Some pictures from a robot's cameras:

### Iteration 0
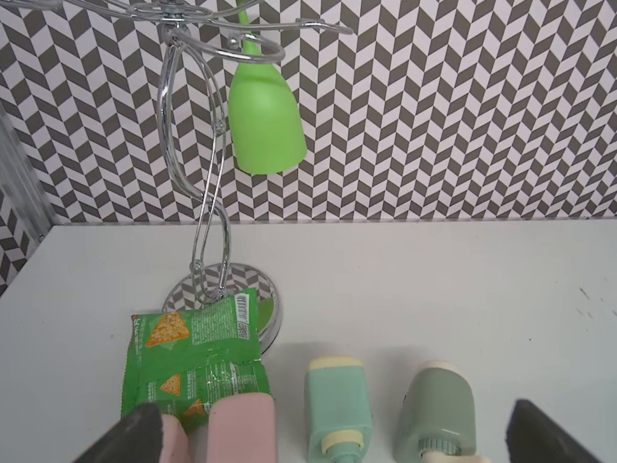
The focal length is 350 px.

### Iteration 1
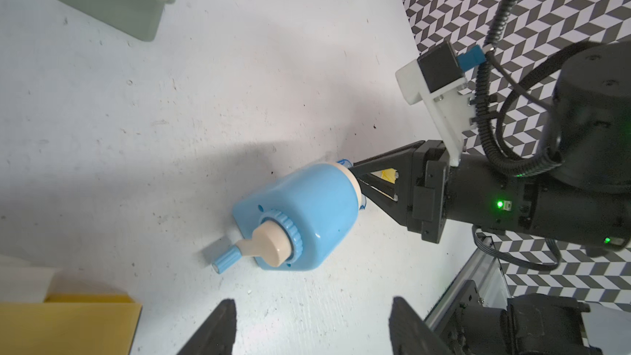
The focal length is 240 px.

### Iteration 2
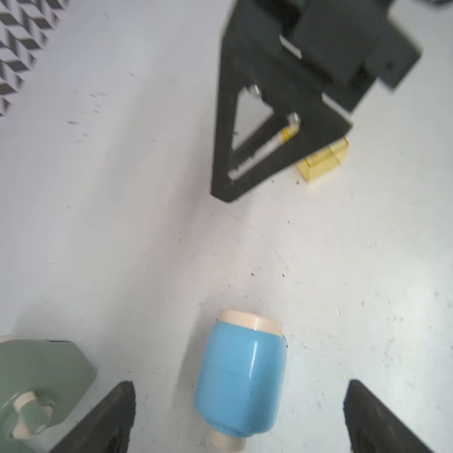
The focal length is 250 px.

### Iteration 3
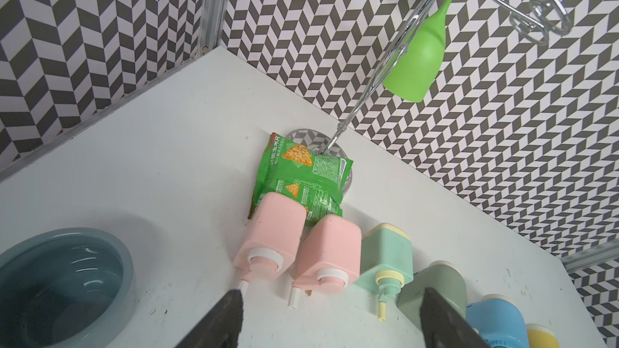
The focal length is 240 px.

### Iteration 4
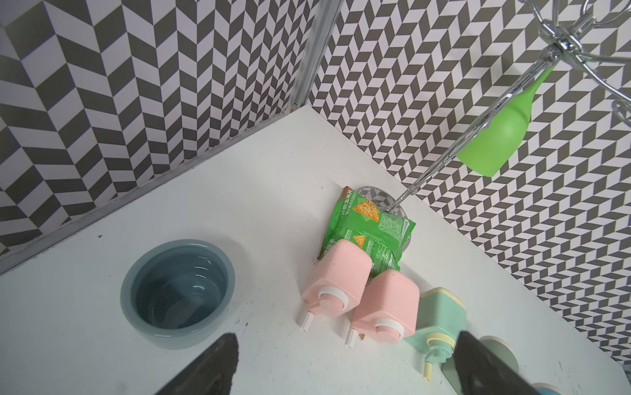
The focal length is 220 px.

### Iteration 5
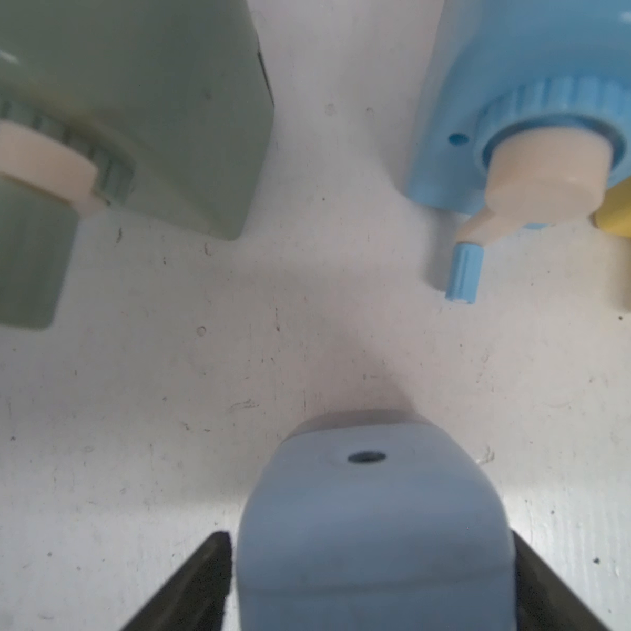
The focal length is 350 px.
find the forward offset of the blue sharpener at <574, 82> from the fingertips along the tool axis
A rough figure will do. Looking down the gripper's axis, the fingertips are behind the blue sharpener at <574, 82> by 21 millimeters.
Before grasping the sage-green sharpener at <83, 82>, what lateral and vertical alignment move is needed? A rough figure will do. Aiming the tool tip at the sage-green sharpener at <83, 82> without moving forward requires 45 millimeters left and 97 millimeters up.
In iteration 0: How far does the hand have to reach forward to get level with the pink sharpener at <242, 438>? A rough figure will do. The remaining forward travel before the fingers are even with the pink sharpener at <242, 438> is 104 millimeters.
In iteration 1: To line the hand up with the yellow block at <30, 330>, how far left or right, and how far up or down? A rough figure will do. Getting the TCP in line with the yellow block at <30, 330> takes 106 millimeters left and 9 millimeters down.
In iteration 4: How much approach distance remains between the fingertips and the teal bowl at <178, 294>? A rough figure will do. Counting only the direction the gripper points, the teal bowl at <178, 294> is ahead of the jaw tips by 106 millimeters.
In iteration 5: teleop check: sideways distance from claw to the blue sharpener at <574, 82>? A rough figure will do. For the fingers to line up with the blue sharpener at <574, 82>, the hand should shift 45 millimeters right.
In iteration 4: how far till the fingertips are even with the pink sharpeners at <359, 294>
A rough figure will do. Projected onto the approach axis, the distance from the fingertips to the pink sharpeners at <359, 294> comes to 124 millimeters.
